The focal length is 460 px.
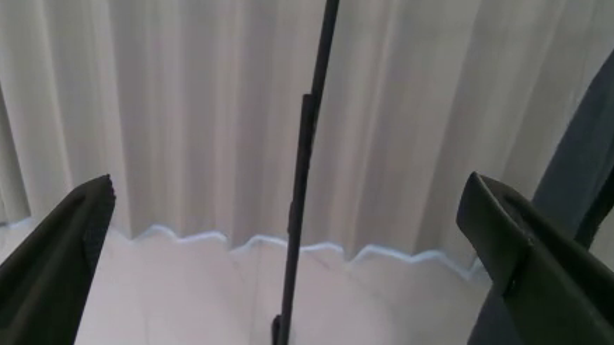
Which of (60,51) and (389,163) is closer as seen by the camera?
(60,51)

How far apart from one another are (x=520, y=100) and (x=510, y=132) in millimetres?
104

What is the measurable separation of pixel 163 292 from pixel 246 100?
65.4cm

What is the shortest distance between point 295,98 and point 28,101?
839 mm

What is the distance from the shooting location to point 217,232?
1.663 meters

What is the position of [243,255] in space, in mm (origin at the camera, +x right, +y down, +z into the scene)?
(-227, 298, 1588)

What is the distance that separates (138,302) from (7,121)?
2.400 feet

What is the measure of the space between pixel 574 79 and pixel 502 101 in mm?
198

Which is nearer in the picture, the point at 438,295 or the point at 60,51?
the point at 60,51

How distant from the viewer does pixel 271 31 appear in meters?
1.362

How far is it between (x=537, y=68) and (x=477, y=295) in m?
0.732

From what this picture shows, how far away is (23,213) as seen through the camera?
1514mm

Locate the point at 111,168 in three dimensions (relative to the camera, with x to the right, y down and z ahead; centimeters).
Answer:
(-65.9, -1.2, 147.3)

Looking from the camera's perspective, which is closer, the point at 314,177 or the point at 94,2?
the point at 94,2

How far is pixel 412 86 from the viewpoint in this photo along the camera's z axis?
1.437 metres

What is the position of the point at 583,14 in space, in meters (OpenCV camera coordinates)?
(0.749, -0.428, 1.363)

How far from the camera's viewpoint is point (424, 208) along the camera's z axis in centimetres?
163.0

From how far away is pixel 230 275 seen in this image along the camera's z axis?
1481 millimetres

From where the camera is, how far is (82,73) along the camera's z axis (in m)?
1.348

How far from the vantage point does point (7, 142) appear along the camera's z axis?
1402mm

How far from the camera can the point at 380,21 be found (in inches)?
53.23
